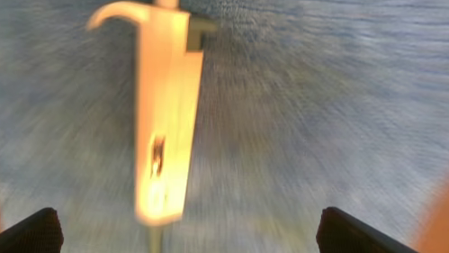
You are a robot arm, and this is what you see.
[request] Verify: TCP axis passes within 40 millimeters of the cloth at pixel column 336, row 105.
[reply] No
